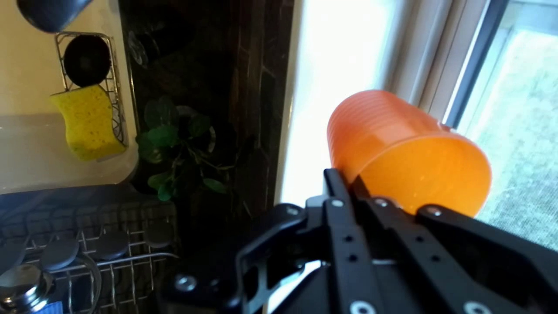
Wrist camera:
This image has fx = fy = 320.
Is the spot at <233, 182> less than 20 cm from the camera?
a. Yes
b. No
b. No
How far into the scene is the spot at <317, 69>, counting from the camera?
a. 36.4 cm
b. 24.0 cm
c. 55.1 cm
b. 24.0 cm
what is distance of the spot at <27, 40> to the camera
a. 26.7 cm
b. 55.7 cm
b. 55.7 cm
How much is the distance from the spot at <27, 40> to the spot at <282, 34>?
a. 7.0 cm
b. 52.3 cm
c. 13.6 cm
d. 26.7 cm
b. 52.3 cm
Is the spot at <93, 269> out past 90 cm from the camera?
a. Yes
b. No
b. No
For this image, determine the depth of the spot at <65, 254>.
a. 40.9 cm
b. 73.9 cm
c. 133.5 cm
a. 40.9 cm
